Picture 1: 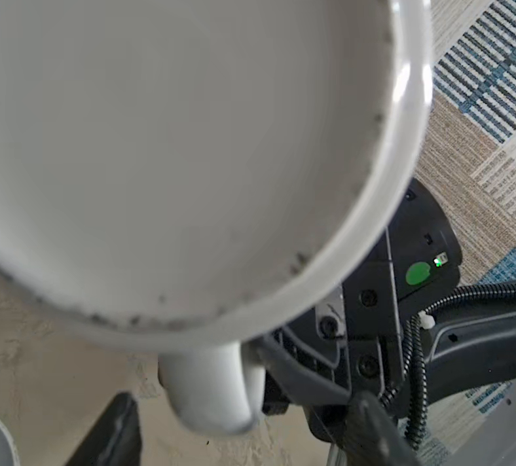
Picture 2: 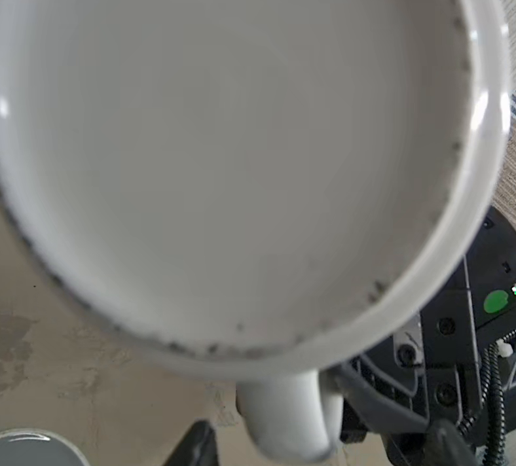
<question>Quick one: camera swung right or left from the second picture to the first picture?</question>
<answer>Right</answer>
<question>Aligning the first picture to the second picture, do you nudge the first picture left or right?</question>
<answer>Right</answer>
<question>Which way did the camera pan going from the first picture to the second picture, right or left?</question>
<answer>Left</answer>
